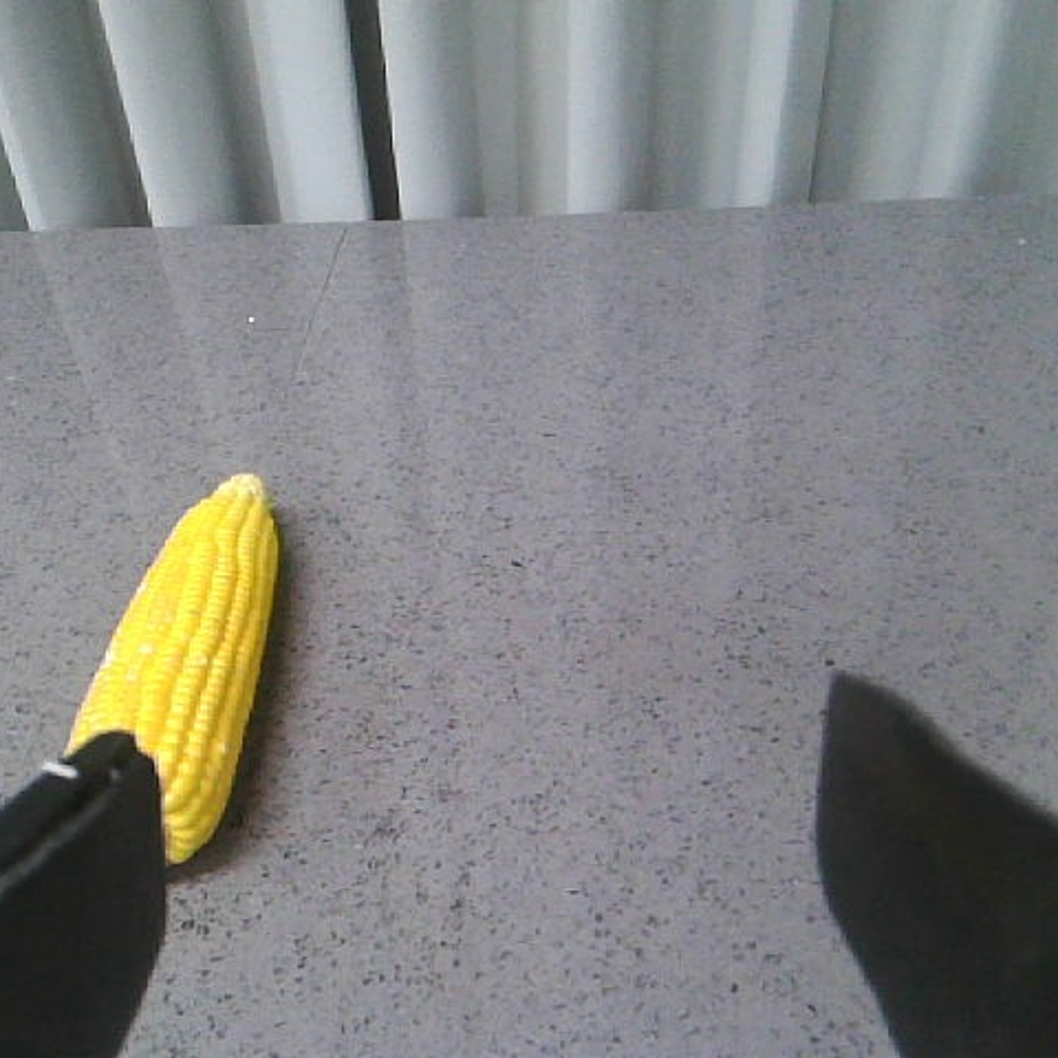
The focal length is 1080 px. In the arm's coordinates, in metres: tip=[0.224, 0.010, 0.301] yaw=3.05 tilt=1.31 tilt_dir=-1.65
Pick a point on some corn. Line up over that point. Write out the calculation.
Corn: pixel (192, 660)
Where the gripper would land: below the image
Offset right in the image ≈ -0.107 m
Offset up in the image ≈ 0.177 m
Image right, in the arm's axes = (cos(yaw), sin(yaw)) = (cos(3.05), sin(3.05)) = (-0.996, 0.091)
Image up, in the arm's axes = (-sin(yaw), cos(yaw)) = (-0.091, -0.996)
Move = offset right × image right + offset up × image up = -0.107 × (-0.996, 0.091) + 0.177 × (-0.091, -0.996) = (0.090, -0.186) m
Target = tip + move = (0.224, 0.010) + (0.090, -0.186) = (0.314, -0.176) m
Distance to move = √(0.090² + (-0.186)²) = 0.207 m
Lined up already (within 0.02 m)? 0.207 ≥ 0.02, so no
